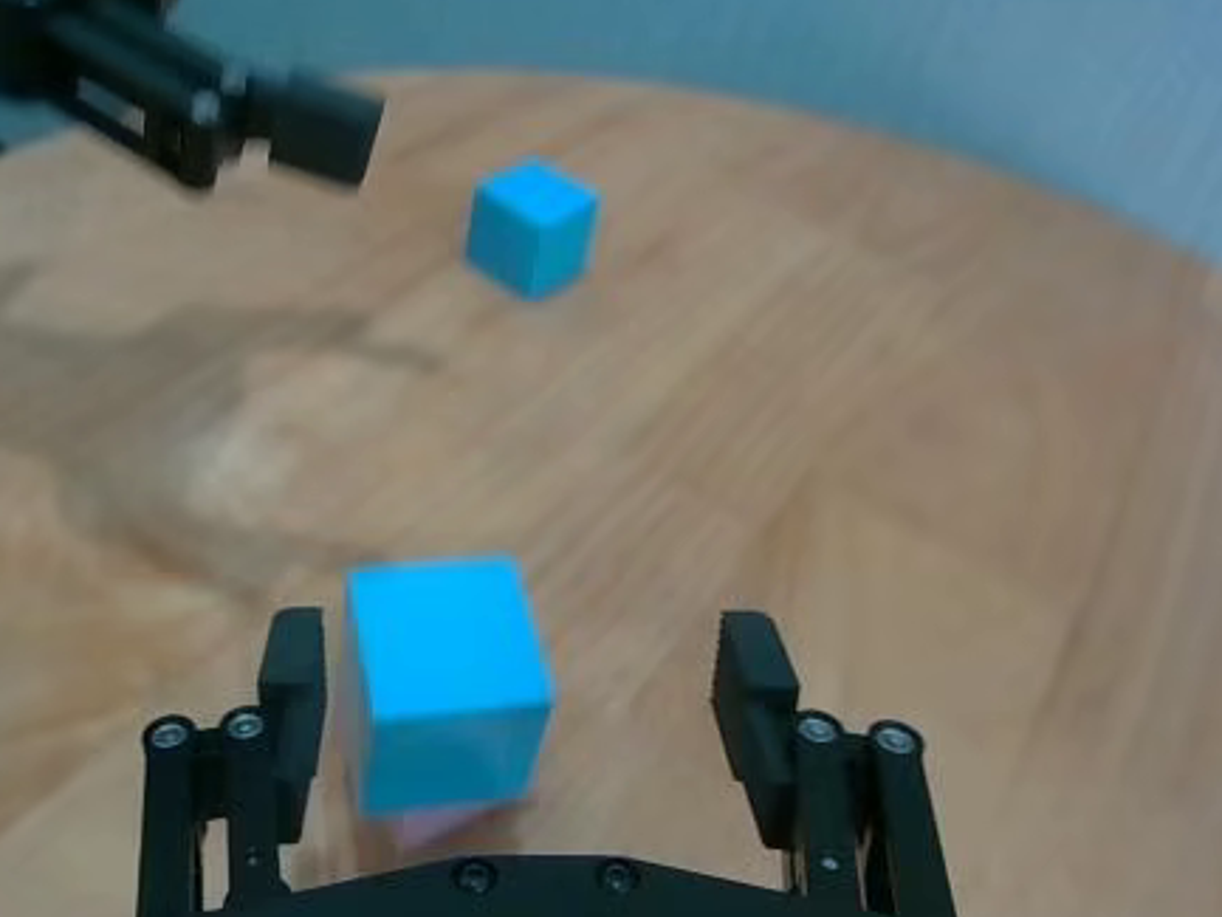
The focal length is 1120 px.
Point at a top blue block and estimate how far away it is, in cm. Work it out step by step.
Pixel: (447, 678)
Opposite edges: (441, 559), (458, 813)
Size in the image = √((458 − 441)² + (813 − 559)²) = 255 px
Actual size ≈ 4.4 cm
Distance = focal length × actual size ÷ size in the image = 1120 × 4.4 ÷ 255 = 19.3 cm
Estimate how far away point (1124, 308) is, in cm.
41.1
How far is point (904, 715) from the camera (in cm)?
25.7
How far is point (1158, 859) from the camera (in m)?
0.235
